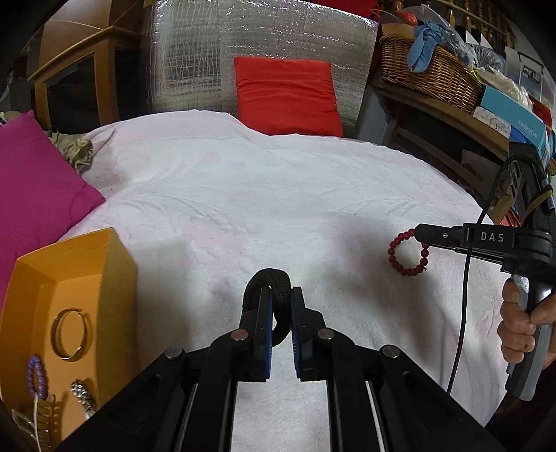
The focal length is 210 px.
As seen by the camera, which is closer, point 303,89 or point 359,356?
point 359,356

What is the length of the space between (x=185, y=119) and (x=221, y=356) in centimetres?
54.8

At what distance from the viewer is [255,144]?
1.430ft

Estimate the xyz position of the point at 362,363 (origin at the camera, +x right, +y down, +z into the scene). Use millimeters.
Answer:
(33, 48, 68)

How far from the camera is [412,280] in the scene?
0.732 ft

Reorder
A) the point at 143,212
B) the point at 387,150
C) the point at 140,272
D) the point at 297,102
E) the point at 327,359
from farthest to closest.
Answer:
1. the point at 297,102
2. the point at 387,150
3. the point at 143,212
4. the point at 140,272
5. the point at 327,359

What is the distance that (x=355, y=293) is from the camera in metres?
0.211

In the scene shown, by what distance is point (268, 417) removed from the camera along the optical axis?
0.397 ft

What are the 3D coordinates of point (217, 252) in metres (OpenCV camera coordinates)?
(-0.067, 0.015, 0.233)

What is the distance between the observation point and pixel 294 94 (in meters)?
0.650

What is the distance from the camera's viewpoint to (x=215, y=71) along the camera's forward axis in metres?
0.650

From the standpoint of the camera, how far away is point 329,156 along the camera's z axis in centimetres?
45.6

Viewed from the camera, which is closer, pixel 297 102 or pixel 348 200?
pixel 348 200

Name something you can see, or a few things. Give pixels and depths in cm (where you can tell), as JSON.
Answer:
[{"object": "red cushion", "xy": [288, 93], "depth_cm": 64.6}, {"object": "gold bangle", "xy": [69, 334]}, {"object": "magenta cushion", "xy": [30, 187]}, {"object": "orange box", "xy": [69, 278]}, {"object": "purple bead bracelet", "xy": [35, 374]}, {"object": "wicker basket", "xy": [427, 72]}]

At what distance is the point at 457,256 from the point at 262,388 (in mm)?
342

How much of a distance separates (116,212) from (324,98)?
30.82 inches

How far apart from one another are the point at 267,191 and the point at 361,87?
0.883 metres

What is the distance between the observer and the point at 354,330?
18.1 centimetres
